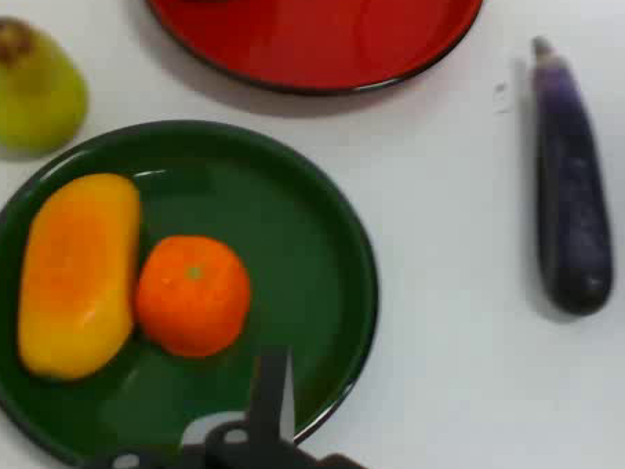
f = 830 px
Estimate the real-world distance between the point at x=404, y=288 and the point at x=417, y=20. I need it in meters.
0.208 meters or so.
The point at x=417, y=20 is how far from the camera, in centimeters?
59.6 centimeters from the camera.
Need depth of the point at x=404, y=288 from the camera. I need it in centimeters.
50.3 centimeters.
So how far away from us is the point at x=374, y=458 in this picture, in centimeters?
The camera is 45.2 centimeters from the point at x=374, y=458.
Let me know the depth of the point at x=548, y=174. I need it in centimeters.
Approximately 51.3 centimeters.
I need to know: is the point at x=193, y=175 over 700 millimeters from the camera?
No.
